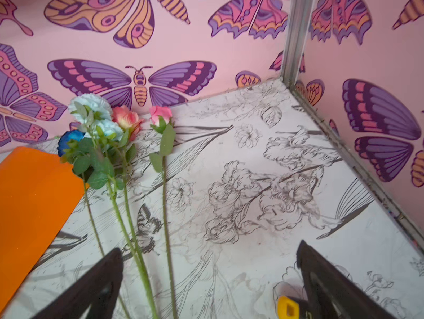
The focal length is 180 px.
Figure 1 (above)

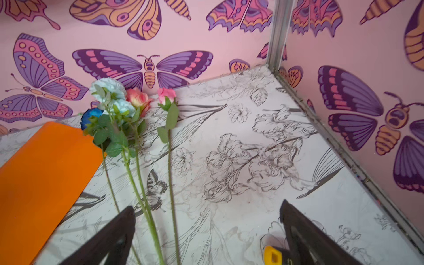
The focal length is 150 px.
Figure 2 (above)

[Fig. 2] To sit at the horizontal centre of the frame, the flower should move right.
